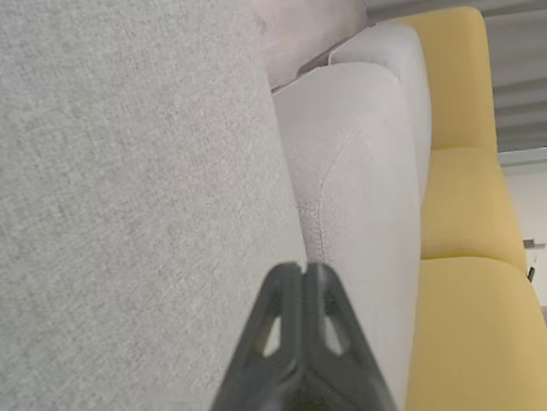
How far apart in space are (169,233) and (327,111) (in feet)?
2.475

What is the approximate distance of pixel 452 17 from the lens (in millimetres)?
2853

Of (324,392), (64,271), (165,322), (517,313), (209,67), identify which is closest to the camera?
(324,392)

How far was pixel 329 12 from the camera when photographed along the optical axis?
2.427m

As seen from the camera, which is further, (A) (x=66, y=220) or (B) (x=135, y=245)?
(B) (x=135, y=245)

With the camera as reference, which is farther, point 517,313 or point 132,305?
point 517,313

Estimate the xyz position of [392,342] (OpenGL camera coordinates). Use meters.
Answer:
(0.179, -0.206, -0.853)

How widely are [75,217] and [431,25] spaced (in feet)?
9.761

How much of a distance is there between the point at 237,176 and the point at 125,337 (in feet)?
0.408

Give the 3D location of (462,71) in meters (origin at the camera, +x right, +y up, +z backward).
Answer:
(0.926, 0.655, -2.807)

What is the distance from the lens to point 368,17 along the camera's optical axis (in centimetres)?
349.5

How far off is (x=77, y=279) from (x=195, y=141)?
0.099 meters

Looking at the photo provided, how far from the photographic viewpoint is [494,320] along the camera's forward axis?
1.355 meters

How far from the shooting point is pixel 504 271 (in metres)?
1.593

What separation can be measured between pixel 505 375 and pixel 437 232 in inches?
29.38

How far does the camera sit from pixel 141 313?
0.639 ft

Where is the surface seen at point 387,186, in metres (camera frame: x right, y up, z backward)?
(0.191, 0.031, -0.961)

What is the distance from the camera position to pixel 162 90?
231mm

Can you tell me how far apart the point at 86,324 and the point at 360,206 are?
0.606 metres

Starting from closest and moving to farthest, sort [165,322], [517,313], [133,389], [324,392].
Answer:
[324,392], [133,389], [165,322], [517,313]

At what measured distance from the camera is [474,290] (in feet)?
4.950

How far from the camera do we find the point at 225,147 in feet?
0.922
